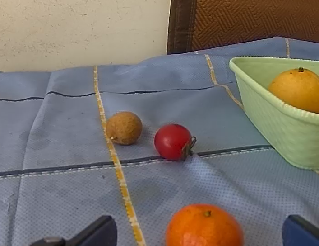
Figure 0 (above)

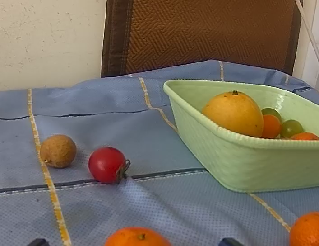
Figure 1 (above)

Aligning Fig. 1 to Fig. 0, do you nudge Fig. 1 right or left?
Right.
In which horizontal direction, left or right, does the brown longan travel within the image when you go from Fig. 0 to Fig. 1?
Left.
